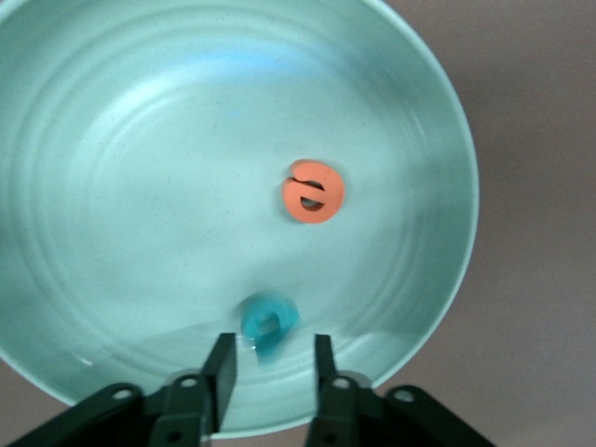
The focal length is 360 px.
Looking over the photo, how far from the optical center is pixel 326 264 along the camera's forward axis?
0.551 feet

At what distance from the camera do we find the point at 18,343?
14.3cm

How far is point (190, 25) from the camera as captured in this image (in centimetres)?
12.2

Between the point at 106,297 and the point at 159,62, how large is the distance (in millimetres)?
103

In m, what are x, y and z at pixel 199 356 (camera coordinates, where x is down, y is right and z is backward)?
(0.065, -0.050, -0.178)

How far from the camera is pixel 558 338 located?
0.707 feet

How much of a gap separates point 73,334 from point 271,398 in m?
0.098

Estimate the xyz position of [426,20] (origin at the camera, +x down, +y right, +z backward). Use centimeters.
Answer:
(-8.0, 4.9, -14.0)

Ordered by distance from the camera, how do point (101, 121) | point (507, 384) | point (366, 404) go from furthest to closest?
point (507, 384) → point (101, 121) → point (366, 404)

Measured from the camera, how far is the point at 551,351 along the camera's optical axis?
21.9 cm

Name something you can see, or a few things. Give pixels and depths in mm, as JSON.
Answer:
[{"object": "teal letter", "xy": [267, 325], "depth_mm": 170}, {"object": "green plate", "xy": [111, 139], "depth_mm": 136}]

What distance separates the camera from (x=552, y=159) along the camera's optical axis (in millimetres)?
170

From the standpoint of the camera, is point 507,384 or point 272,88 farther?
point 507,384

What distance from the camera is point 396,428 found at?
103 millimetres

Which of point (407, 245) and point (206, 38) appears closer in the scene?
point (206, 38)

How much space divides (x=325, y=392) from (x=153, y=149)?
0.108m

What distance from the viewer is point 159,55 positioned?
127 mm

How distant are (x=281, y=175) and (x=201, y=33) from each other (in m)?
0.059
